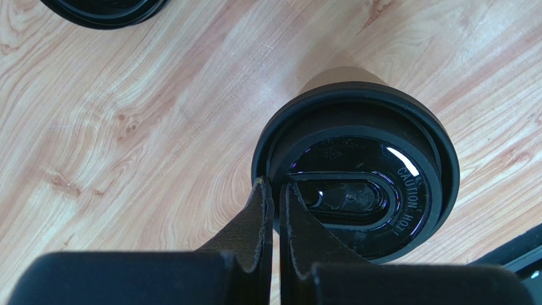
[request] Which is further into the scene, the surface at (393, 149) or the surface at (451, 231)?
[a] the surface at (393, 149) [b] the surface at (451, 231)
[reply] b
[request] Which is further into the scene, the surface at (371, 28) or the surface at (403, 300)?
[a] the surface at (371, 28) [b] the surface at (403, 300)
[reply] a
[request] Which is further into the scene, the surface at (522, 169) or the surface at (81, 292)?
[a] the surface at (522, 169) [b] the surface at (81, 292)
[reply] a
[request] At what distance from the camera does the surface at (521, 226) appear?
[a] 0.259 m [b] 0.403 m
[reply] a
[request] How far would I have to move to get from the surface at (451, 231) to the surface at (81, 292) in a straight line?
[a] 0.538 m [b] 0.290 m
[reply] b
